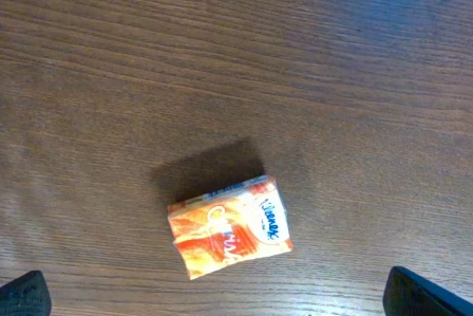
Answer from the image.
Distance from the fingertips to the small orange packet: 13.2 centimetres.
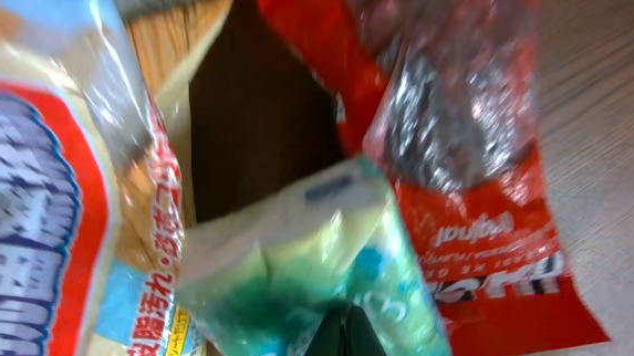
Distance from the fingertips to the packet @ (311, 250): 2.9 centimetres.
